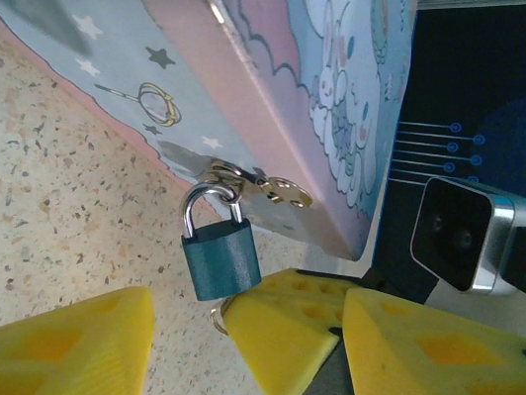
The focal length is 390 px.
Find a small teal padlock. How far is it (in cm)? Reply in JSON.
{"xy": [219, 249], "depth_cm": 13.2}
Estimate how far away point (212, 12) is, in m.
0.064
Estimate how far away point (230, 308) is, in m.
0.144
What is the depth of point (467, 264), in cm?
15.4
